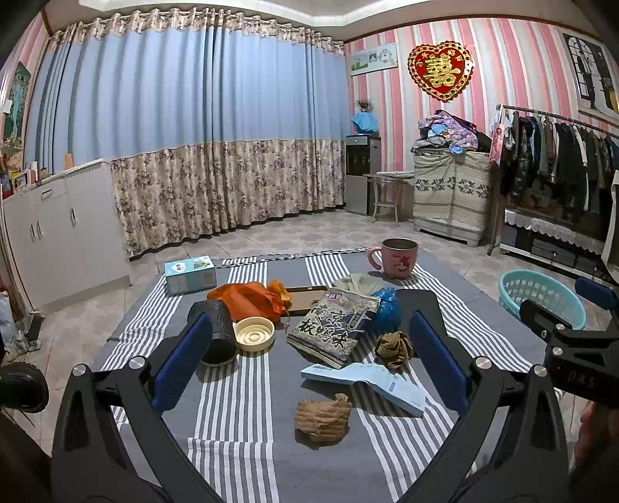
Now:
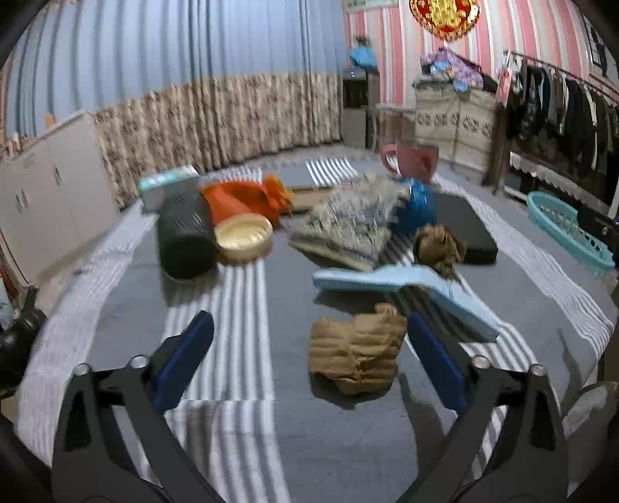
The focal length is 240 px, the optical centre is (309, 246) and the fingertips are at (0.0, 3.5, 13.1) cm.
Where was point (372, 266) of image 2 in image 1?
[341, 364]
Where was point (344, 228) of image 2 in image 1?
[325, 335]
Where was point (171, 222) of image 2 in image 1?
[207, 329]
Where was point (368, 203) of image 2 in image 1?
[345, 314]
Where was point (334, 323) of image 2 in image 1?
[309, 403]
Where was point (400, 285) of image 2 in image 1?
[354, 381]
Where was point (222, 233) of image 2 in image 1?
[238, 330]
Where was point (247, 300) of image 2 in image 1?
[256, 381]
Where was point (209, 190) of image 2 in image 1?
[226, 291]
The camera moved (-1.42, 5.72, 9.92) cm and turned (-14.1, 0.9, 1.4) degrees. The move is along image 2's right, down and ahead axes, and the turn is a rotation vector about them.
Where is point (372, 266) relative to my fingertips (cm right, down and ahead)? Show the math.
Same point in image 1: (341, 364)
Lens distortion: small
Without the rotation = (341, 364) rotated by (14.1, -0.9, -1.4) degrees = (337, 297)
Parallax in x = 337 - 372 = -35 px
Pixels from centre = 337 - 309 = 28 px
Depth = (focal length * move right - pixels from centre * move ahead) / parallax = (240 * (-1.42) - 28 * 9.92) / (-35) = (-340.8 - 277.76) / (-35) = -618.56 / (-35) = 17.7 cm
Right of the camera ~ 4.8 cm
Down from the camera ~ 1.5 cm
Offset = (right, down, depth) - fingertips = (4.8, 1.5, 17.7) - (0.0, 3.5, 13.1) = (4.8, -2.0, 4.6) cm
Between the fingers? no
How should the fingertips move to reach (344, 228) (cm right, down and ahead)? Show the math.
Same point in image 1: (325, 335)
Lens distortion: too large to triangulate
Estimated depth ~ 22.3 cm
Right of the camera = (x - centre x) * depth / focal length = (344 - 309) * 22.3 / 240 = 3.3 cm
Down from the camera = (y - centre y) * depth / focal length = (228 - 246) * 22.3 / 240 = -1.7 cm
Offset = (right, down, depth) - fingertips = (3.3, -1.7, 22.3) - (0.0, 3.5, 13.1) = (3.3, -5.2, 9.2) cm
Between the fingers? no
